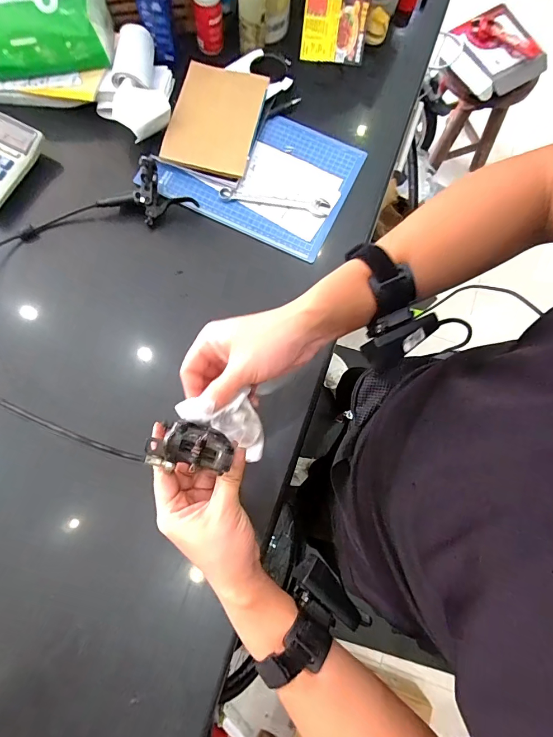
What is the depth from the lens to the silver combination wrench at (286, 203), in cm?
58.1
